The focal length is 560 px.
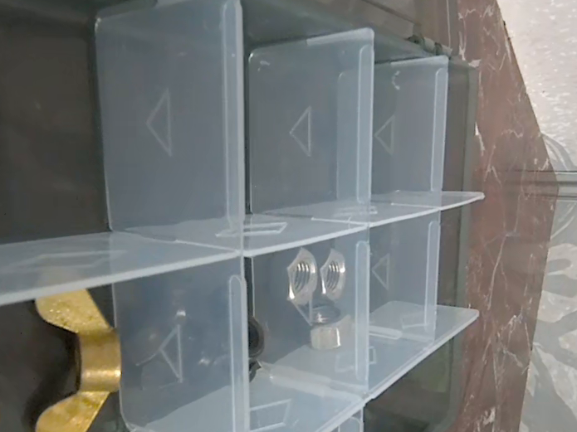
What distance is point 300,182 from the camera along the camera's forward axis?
0.728 feet

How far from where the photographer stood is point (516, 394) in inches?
29.19

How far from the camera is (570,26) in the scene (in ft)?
1.937

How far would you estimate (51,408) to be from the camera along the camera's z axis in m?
0.155

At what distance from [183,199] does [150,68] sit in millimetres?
35

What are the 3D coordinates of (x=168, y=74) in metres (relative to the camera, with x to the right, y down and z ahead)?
(-0.033, -0.035, 0.155)

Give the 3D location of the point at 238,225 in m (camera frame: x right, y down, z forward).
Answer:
(-0.013, 0.003, 0.147)

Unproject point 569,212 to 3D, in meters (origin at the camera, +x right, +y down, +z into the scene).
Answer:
(0.431, 0.001, 0.880)

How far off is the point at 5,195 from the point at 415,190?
18.2 cm

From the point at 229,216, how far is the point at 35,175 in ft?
0.191

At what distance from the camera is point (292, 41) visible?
0.217m

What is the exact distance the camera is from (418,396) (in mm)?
354

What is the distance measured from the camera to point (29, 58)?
0.156 meters

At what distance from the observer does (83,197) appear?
6.73 inches

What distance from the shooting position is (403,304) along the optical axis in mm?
279
